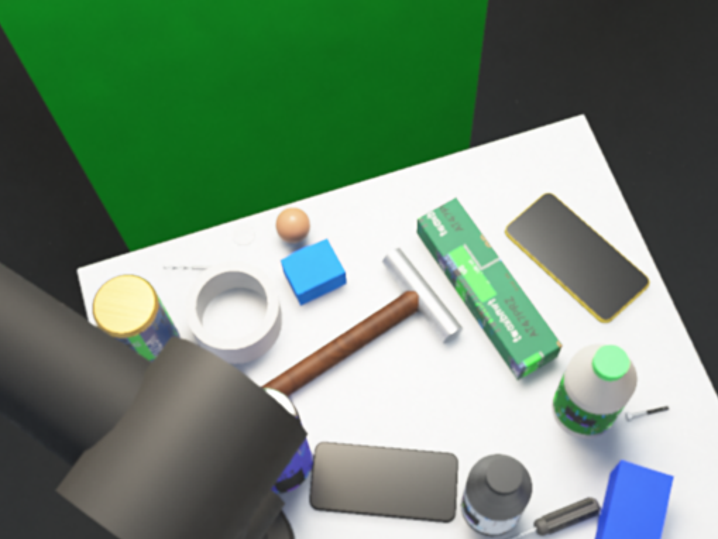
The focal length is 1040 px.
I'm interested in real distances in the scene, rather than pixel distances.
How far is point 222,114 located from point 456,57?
0.35 m

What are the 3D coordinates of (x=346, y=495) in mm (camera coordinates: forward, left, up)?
(1019, 12, -222)

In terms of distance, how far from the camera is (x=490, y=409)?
3.471 feet

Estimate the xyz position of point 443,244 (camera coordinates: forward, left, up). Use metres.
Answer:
(1.090, -0.087, 0.025)

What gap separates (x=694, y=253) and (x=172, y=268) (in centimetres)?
110.1

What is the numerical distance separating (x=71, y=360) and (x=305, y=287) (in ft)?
1.90

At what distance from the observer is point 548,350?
1.04m

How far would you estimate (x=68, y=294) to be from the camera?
1.90 m

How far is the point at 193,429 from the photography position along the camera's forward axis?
478 millimetres

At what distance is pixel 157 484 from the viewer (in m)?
0.47

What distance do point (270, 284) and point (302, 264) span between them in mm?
45

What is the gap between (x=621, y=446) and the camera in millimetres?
1039

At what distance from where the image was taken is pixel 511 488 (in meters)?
0.89

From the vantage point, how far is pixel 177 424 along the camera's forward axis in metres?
0.48
